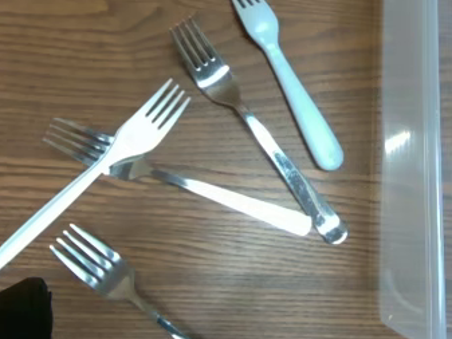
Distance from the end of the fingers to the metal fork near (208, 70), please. 241 mm.
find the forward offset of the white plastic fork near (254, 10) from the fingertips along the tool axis 270 mm.
